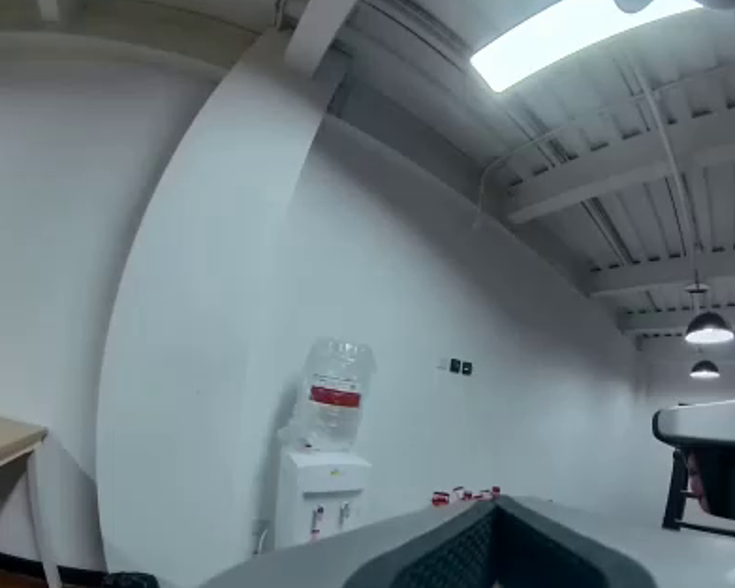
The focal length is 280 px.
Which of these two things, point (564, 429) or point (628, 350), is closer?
point (564, 429)

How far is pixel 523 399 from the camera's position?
2087mm

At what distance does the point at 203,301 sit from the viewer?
1.053m

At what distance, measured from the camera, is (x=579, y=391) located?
2.587m

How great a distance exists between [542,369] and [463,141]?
6.898ft

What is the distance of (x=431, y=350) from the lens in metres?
1.770

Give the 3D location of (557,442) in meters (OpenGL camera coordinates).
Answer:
(1.924, -1.465, -2.209)

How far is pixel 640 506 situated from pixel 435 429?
162.69 inches

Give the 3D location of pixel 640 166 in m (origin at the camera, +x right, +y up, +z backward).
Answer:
(1.587, 0.908, -1.262)

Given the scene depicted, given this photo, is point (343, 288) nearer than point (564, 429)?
Yes

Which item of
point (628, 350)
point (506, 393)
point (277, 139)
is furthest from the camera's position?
point (628, 350)

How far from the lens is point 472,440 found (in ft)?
5.748

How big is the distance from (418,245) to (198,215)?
4.190 feet

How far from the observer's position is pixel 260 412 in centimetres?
122.9

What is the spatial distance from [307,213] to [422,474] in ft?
5.574

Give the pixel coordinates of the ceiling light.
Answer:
(566, 32)

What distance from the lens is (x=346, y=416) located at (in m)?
1.031

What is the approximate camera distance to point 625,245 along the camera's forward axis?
2.223m
